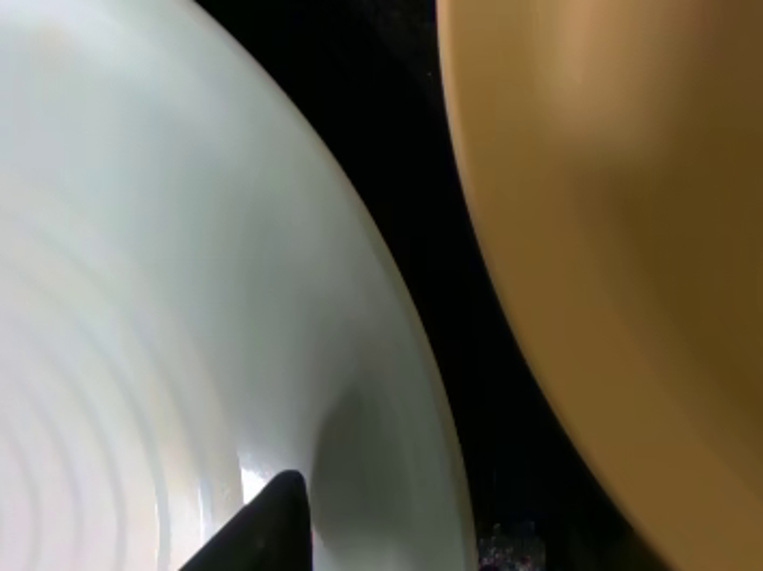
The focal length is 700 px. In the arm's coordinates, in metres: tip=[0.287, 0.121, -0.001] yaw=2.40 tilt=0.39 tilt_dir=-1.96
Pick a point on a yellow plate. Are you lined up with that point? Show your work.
Yellow plate: pixel (751, 259)
Spot straight below the gripper: (425, 515)
Offset right in the picture ~ 0.038 m
Offset up in the picture ~ 0.039 m
Picture right, in the arm's axes = (cos(yaw), sin(yaw)) = (cos(2.40), sin(2.40)) = (-0.737, 0.675)
Picture up, in the arm's axes = (-sin(yaw), cos(yaw)) = (-0.675, -0.737)
Move = offset right * picture right + offset up * picture up = 0.038 * (-0.737, 0.675) + 0.039 * (-0.675, -0.737) = (-0.054, -0.003) m
New position = tip + move = (0.287, 0.121) + (-0.054, -0.003) = (0.233, 0.118) m
Length of the move = sqrt((-0.054)**2 + (-0.003)**2) = 0.054 m
Lined up (within 0.02 m)? 0.054 >= 0.02, so no
